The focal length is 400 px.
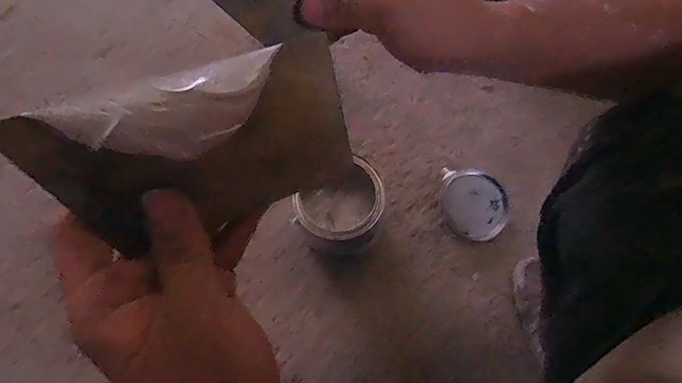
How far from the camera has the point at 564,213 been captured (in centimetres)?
43.2

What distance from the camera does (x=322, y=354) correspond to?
0.74m

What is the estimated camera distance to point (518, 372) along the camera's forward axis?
0.72m

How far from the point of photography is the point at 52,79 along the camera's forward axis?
2.977ft

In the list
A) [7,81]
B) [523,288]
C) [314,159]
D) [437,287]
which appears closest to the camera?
[314,159]

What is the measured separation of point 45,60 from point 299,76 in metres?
1.00

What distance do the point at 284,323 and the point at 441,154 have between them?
47.7cm

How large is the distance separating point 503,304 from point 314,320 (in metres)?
0.36

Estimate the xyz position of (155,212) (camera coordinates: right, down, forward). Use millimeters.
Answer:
(-82, 9, 178)

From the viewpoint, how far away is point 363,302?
79.2cm

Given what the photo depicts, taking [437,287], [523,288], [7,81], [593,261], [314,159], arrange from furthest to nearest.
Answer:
[7,81], [437,287], [523,288], [593,261], [314,159]

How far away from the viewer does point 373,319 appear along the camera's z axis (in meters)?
0.78

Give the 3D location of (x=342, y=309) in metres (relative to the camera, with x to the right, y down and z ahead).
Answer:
(0.002, 0.230, 0.783)

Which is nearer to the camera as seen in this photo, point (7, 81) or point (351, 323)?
point (351, 323)

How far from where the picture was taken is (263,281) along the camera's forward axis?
0.77m

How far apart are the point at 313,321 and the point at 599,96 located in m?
0.59

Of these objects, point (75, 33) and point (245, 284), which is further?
point (75, 33)

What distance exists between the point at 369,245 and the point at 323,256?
97 millimetres

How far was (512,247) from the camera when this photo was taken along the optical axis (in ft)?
2.66

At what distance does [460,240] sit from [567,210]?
1.305ft

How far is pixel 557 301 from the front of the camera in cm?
48.1

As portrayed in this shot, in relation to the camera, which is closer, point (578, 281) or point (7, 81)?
point (578, 281)

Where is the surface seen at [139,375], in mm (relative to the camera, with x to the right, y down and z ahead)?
(-83, 76, 168)
